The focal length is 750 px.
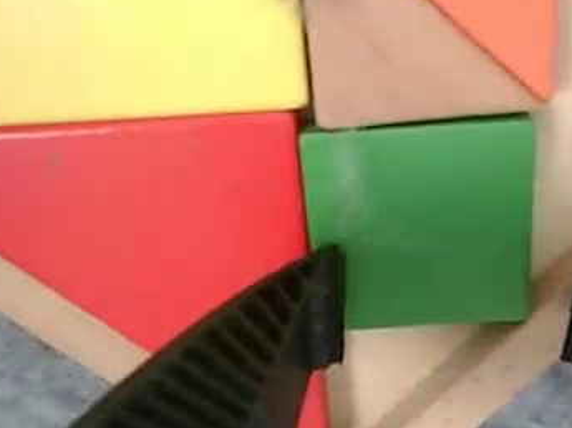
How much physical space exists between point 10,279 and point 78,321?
0.044 feet

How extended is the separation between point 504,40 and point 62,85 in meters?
0.068

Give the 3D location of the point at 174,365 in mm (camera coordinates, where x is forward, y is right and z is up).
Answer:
(101, -14, -19)

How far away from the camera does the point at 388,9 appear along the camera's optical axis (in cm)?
10.9

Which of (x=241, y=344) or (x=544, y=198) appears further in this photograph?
(x=544, y=198)

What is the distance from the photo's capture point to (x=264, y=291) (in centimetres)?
11.5

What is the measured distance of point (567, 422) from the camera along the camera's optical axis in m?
0.155

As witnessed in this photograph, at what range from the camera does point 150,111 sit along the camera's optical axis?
119 millimetres

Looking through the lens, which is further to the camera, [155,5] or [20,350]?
[20,350]

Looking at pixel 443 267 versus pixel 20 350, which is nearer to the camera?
pixel 443 267

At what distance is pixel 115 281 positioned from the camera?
0.440ft

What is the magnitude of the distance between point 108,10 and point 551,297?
8.7 centimetres

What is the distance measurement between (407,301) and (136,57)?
6.0cm

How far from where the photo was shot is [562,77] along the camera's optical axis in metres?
0.119

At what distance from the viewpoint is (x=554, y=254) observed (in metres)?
0.134

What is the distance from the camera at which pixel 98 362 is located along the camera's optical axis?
142 mm

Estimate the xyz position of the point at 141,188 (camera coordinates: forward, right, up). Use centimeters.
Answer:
(12.5, -2.3, 0.4)

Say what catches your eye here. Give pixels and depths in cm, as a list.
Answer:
- red triangle [90,211]: 12.8 cm
- green square [421,211]: 12.2 cm
- small tan triangle [373,45]: 11.1 cm
